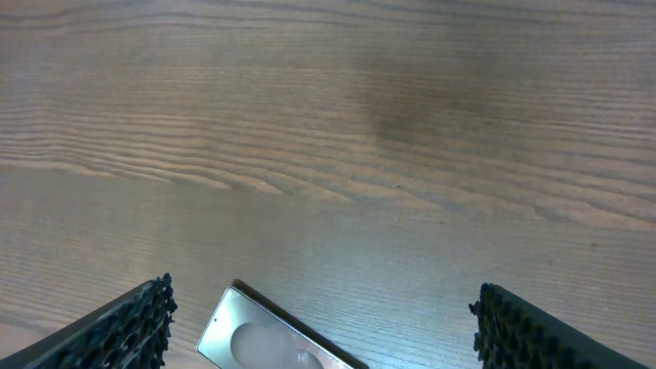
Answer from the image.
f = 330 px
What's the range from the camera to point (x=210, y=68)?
About 39.2 centimeters.
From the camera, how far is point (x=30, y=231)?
About 41.3 centimeters.
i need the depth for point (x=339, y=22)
About 36.6 centimeters.
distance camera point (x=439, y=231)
About 31.3 centimeters.
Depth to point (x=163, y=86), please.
About 40.3 centimeters.
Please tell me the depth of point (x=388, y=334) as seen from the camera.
About 30.8 centimeters.
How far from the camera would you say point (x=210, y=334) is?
About 33.8 centimeters.
